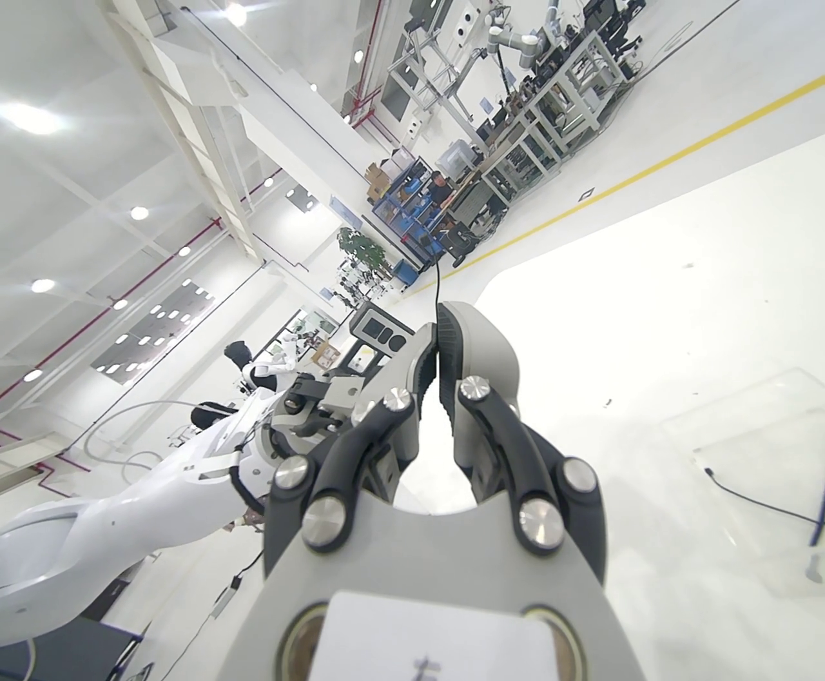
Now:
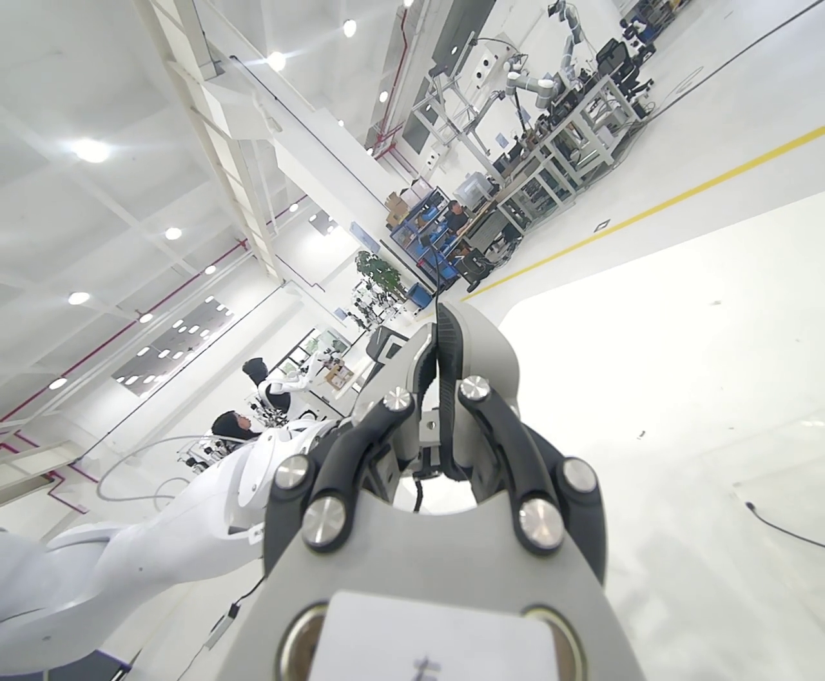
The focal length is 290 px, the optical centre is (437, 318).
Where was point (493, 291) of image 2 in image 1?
[478, 265]
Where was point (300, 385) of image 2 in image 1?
[288, 367]
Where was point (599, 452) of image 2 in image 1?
[568, 422]
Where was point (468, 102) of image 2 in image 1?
[449, 62]
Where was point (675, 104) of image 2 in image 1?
[662, 63]
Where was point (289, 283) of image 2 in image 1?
[270, 263]
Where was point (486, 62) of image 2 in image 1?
[468, 17]
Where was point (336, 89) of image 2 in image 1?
[304, 47]
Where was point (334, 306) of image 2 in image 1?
[320, 286]
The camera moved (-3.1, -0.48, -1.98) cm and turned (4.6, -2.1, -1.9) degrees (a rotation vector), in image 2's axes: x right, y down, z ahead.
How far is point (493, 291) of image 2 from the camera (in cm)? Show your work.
Match in image 1: (478, 265)
Lens distortion: small
With the camera's turn undone = (478, 265) rotated by (-4.6, 2.1, 1.9) degrees = (490, 290)
Disparity in x = 490 - 493 = -3 px, too small to triangulate
Depth by eye ≈ 363.2 cm
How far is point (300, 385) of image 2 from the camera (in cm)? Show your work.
Match in image 1: (288, 367)
Lens distortion: small
With the camera's turn undone = (288, 367) rotated by (-4.6, 2.1, 1.9) degrees = (297, 385)
Disparity in x = 297 - 300 = -3 px, too small to triangulate
Depth by eye ≈ 269.6 cm
